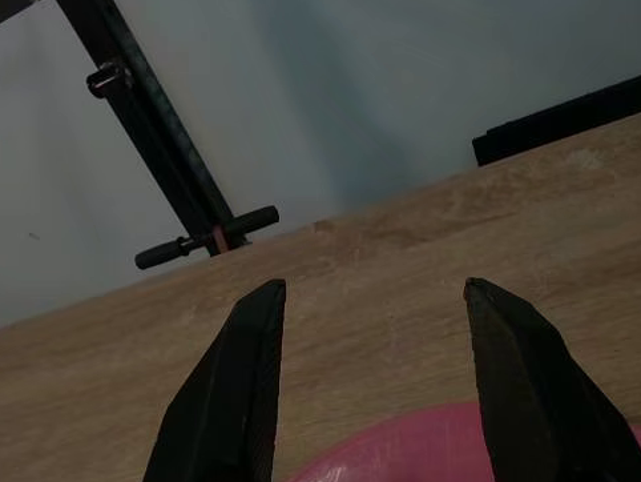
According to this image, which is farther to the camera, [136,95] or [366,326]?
[136,95]

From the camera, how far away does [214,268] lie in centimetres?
46.3

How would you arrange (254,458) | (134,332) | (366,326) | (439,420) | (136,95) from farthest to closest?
(136,95), (134,332), (366,326), (439,420), (254,458)

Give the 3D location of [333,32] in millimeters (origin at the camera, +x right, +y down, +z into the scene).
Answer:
(20, -336, 856)

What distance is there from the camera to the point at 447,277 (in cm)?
30.5

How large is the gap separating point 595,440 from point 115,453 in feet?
0.952

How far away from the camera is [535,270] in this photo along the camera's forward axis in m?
0.275

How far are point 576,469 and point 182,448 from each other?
0.047m

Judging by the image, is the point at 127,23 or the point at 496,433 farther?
the point at 127,23

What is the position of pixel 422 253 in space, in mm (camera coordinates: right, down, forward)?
(64, 7, 337)

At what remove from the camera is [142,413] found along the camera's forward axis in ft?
1.056

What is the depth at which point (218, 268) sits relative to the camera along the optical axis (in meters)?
0.459

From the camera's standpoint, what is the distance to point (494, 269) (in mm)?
292

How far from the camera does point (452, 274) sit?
305 mm

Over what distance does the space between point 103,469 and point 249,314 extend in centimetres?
25.6

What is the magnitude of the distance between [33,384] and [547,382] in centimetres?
43.2

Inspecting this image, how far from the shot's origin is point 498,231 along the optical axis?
0.320m

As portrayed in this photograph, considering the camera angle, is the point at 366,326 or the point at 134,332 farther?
the point at 134,332

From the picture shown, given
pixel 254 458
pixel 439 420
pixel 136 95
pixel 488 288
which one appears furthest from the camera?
pixel 136 95

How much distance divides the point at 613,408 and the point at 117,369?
0.364 meters

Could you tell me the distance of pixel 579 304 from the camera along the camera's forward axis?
0.244 meters

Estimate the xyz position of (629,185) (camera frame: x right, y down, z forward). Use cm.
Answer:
(17.5, -3.1, 30.3)

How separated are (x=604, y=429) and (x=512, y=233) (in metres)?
0.256
